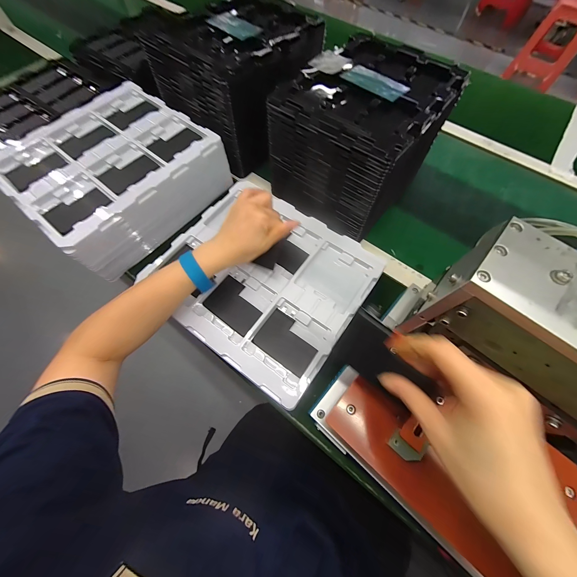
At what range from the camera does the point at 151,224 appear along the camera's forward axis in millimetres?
442

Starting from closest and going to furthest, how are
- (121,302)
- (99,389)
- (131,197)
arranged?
(99,389)
(121,302)
(131,197)

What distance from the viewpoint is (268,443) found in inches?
17.63

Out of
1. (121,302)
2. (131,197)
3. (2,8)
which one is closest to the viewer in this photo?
(121,302)

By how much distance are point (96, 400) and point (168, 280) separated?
152mm

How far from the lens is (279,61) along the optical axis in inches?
17.33

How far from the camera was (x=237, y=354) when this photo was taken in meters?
0.352

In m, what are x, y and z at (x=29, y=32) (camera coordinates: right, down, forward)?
(-0.872, -0.863, 0.828)

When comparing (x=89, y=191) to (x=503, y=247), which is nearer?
(x=503, y=247)

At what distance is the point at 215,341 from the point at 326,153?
0.323 metres

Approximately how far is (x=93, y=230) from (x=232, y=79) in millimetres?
322

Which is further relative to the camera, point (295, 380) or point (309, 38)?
point (309, 38)

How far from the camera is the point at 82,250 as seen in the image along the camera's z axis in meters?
0.378

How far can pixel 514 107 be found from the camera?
0.638 meters

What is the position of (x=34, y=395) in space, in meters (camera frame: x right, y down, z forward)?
(-0.257, 0.108, 0.248)

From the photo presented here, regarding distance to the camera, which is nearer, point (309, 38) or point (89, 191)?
point (89, 191)

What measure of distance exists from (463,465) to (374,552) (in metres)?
0.365

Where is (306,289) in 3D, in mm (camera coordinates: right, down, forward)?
(29, 1, 392)

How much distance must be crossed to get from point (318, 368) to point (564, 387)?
0.770ft

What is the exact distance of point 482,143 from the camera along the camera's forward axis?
590 mm

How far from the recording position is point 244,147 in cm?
49.9

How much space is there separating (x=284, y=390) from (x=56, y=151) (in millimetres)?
576

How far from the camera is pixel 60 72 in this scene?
56.8 cm
